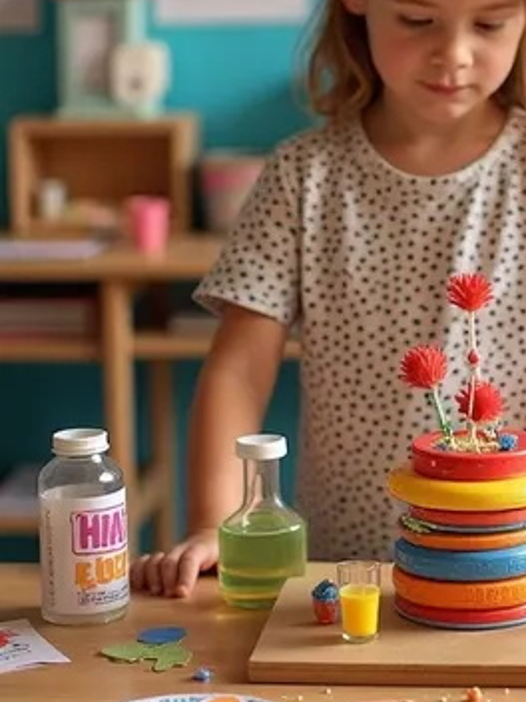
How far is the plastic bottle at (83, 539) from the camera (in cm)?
132.6
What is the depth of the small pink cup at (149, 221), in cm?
298.2
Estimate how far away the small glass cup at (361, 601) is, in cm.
124.2
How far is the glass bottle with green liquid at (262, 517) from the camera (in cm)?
137.5
